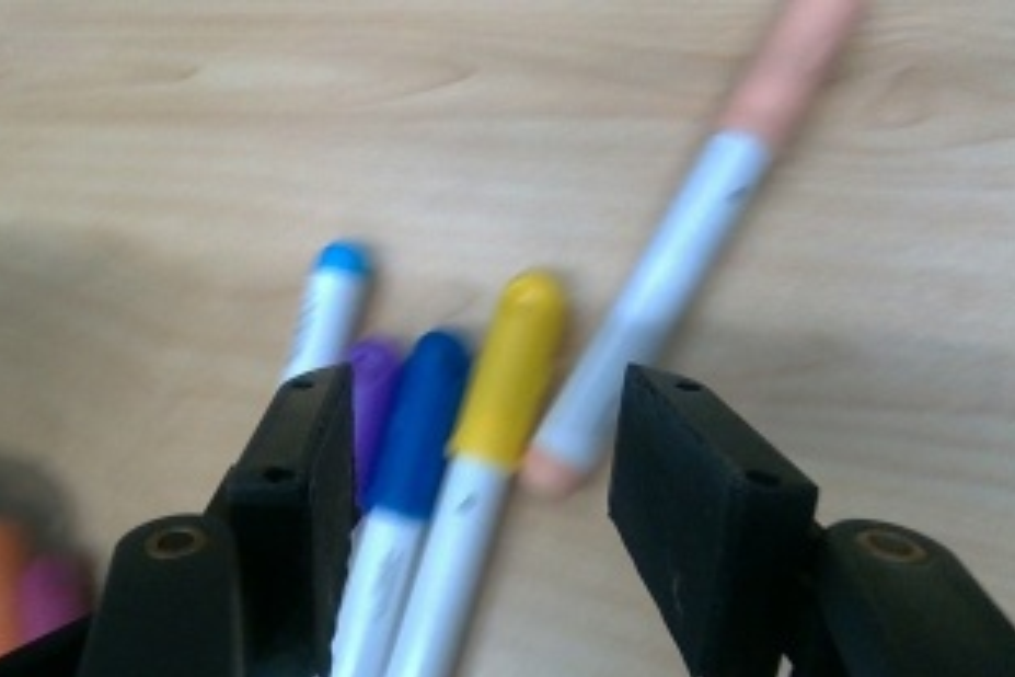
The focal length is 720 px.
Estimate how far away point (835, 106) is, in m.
0.162
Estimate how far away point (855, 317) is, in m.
0.154
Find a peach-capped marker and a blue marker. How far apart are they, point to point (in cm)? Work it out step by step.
Peach-capped marker: pixel (766, 103), depth ≈ 15.4 cm
Blue marker: pixel (408, 468), depth ≈ 17.0 cm
Offset across the image ≈ 11.2 cm
Depth offset = 17.0 - 15.4 = 1.6 cm
Distance = √(offset across the image² + depth offset²) = √(11.2² + 1.6²) = 11.3 cm
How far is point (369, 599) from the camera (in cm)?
16.9
